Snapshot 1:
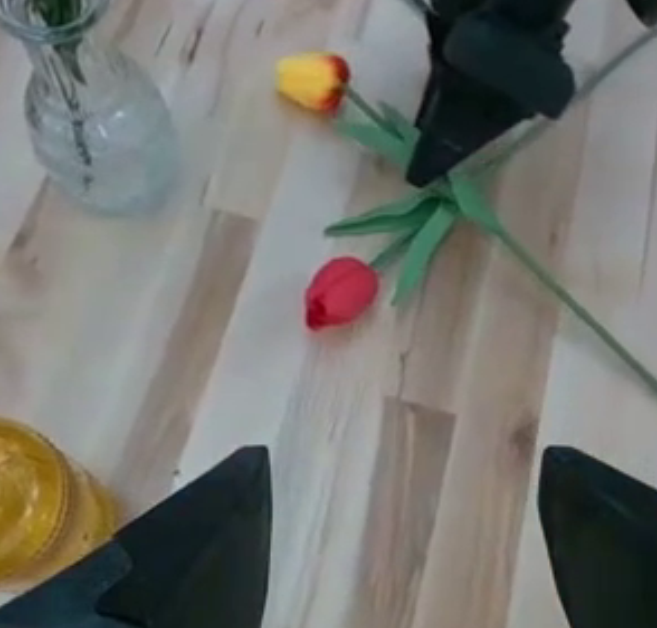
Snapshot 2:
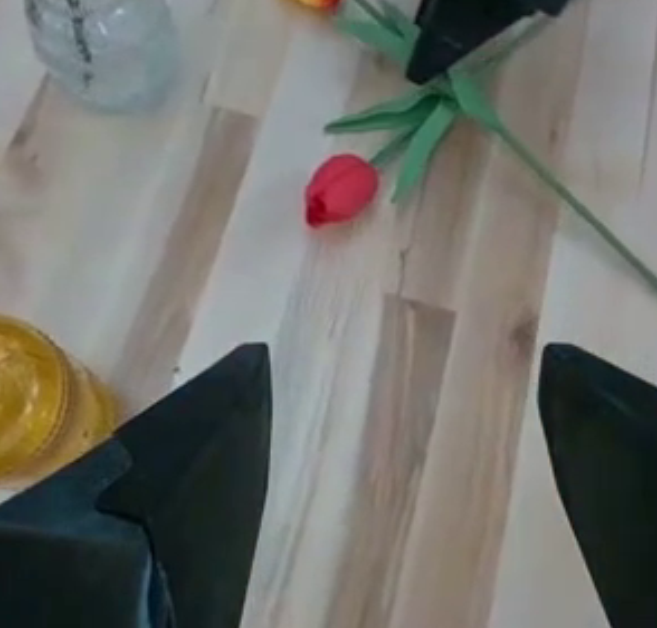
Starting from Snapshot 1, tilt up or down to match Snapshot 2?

down

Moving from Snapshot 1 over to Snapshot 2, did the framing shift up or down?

down

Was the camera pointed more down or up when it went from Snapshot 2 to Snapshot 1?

up

